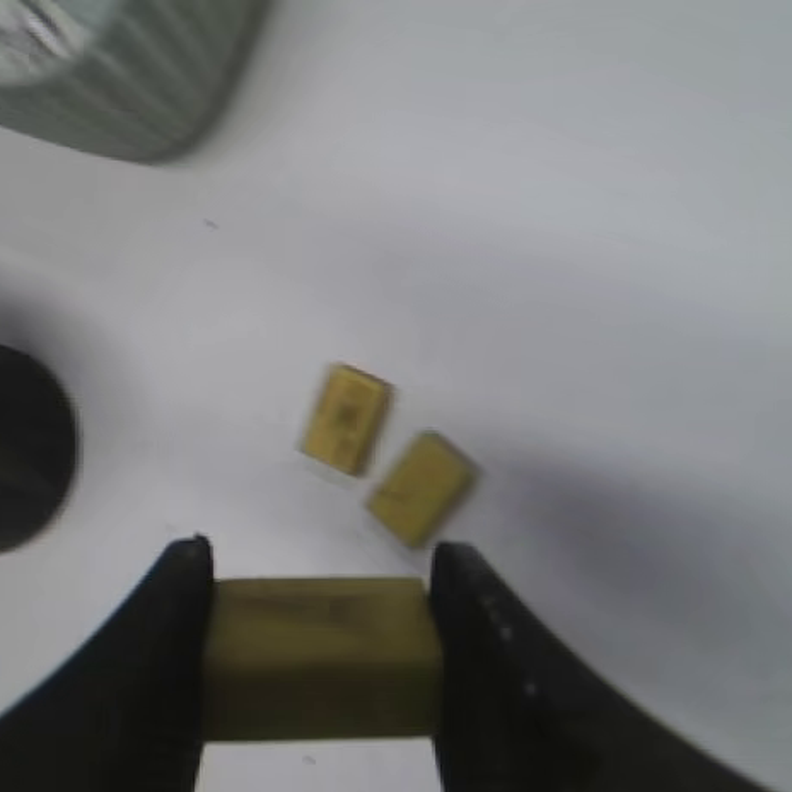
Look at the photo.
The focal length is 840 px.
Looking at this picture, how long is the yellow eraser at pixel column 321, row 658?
0.028 metres
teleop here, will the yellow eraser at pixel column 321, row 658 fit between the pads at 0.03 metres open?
yes
